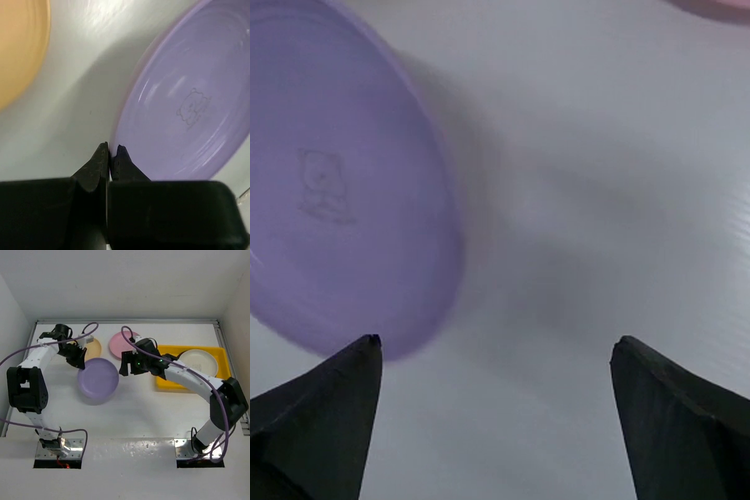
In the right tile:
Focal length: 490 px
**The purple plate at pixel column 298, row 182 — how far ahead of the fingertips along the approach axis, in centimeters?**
12.7cm

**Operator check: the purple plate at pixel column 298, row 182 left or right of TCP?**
left

